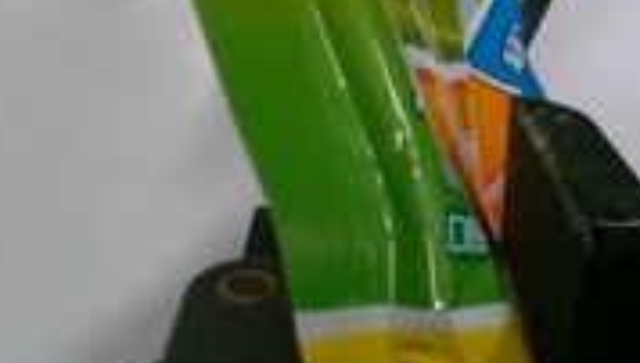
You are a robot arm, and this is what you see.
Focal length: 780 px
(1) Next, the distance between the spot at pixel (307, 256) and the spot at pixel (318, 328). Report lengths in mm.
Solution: 7 mm
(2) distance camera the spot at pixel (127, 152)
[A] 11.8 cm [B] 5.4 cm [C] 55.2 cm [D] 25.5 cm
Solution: [D]
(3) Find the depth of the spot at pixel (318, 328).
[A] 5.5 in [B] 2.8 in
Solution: [B]
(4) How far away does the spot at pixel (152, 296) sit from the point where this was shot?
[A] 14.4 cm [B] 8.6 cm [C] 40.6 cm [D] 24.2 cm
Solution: [D]
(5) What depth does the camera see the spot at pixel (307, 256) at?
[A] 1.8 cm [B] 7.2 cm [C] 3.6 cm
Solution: [B]
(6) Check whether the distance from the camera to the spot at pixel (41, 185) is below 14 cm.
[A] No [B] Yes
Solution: [A]
